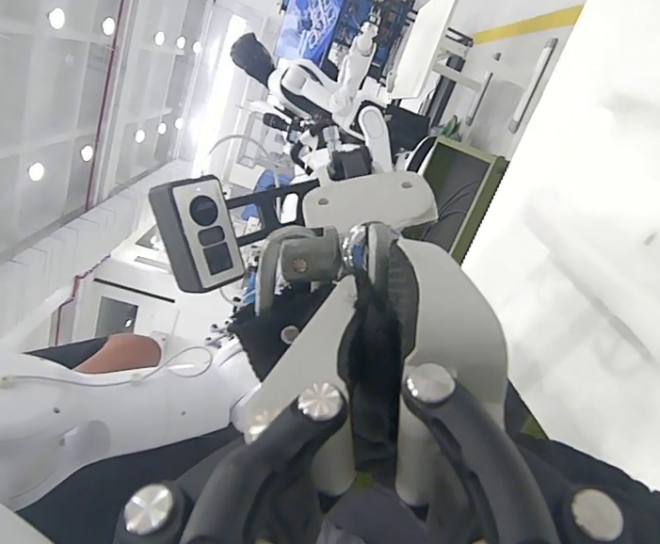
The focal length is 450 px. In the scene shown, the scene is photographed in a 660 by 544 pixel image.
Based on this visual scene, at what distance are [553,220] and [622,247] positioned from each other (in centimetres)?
6.9

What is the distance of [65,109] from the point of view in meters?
5.428

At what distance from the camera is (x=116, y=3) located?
5.689 metres

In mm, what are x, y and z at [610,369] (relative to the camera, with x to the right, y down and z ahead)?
(229, 80, 342)

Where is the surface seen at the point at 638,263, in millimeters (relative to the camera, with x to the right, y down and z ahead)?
(242, -7, 328)

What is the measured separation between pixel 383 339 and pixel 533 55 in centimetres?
276.0

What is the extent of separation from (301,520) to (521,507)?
3.9cm

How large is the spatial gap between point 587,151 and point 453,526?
18.24 inches

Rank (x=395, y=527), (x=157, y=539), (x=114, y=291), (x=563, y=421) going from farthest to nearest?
(x=114, y=291), (x=395, y=527), (x=563, y=421), (x=157, y=539)

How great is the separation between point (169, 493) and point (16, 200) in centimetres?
611.6

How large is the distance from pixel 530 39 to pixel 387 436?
2.940 m

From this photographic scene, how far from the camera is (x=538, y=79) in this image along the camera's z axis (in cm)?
217.8

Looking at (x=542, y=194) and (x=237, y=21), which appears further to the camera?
(x=237, y=21)

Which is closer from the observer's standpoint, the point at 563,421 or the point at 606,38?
the point at 563,421

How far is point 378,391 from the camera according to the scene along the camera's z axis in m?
0.114

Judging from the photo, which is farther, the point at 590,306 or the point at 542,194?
the point at 542,194

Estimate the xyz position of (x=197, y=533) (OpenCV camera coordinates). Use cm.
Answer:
(-1.9, 3.8, 6.5)

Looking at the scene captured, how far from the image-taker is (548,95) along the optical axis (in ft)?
1.838

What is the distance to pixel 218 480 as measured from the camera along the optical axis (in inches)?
2.86

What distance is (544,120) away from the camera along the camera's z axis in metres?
0.549

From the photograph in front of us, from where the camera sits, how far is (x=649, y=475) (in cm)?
28.4

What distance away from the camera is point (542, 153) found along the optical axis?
1.722 feet

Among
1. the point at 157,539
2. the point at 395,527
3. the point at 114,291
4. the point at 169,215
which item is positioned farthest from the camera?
the point at 114,291
